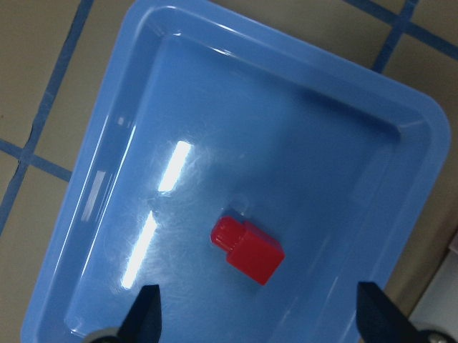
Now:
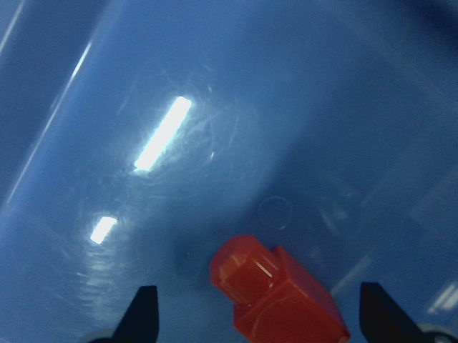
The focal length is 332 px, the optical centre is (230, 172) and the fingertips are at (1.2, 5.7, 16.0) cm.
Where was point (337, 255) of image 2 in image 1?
[280, 219]
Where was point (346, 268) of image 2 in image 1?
[288, 223]
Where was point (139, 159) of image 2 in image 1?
[164, 187]
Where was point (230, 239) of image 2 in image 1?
[219, 221]
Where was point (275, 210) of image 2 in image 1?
[240, 202]
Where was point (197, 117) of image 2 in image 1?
[189, 161]
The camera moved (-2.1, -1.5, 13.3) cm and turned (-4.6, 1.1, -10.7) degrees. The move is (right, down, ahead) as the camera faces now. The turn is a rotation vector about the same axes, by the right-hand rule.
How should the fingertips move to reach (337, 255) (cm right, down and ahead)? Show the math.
In image 1: (280, 219)
Lens distortion: small
Without the rotation = (280, 219) rotated by (4.6, -1.1, 10.7) degrees = (266, 200)
Disparity in x = 266 - 337 = -71 px
Pixels from centre = 266 - 230 = 36 px
Depth = (focal length * move right - pixels from centre * move ahead) / disparity = (332 * (-2.1) - 36 * 13.3) / (-71) = (-697.2 - 478.8) / (-71) = -1176 / (-71) = 16.6 cm
Right of the camera = (x - centre x) * depth / focal length = (337 - 230) * 16.6 / 332 = 5.4 cm
Down from the camera = (y - centre y) * depth / focal length = (255 - 172) * 16.6 / 332 = 4.2 cm
From the fingertips = (right, down, depth) - fingertips = (5.4, 4.2, 16.6) - (1.2, 5.7, 16.0) = (4.2, -1.5, 0.6) cm
Between the fingers? maybe
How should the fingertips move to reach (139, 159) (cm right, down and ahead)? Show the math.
In image 1: (164, 187)
Lens distortion: small, but the shift is too small to rely on once the turn is undone
Depth by eye ≈ 14.9 cm
Right of the camera = (x - centre x) * depth / focal length = (139 - 230) * 14.9 / 332 = -4.1 cm
Down from the camera = (y - centre y) * depth / focal length = (159 - 172) * 14.9 / 332 = -0.6 cm
From the fingertips = (right, down, depth) - fingertips = (-4.1, -0.6, 14.9) - (1.2, 5.7, 16.0) = (-5.3, -6.3, -1.1) cm
Between the fingers? no
